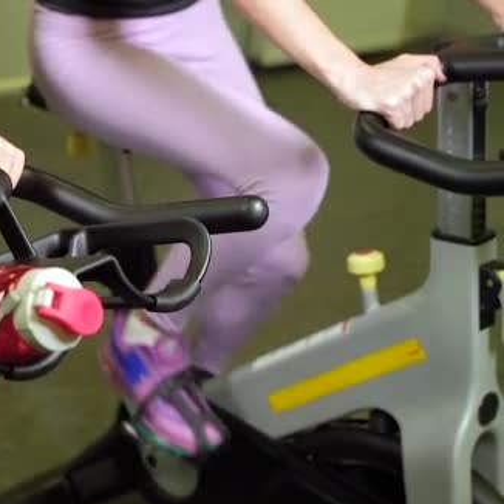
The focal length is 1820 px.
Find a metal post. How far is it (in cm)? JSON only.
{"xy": [463, 146], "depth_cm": 199.6}
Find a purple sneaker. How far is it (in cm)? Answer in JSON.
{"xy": [163, 393], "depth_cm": 234.9}
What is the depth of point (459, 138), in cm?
199.5
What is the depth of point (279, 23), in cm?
217.0
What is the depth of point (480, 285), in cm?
204.2
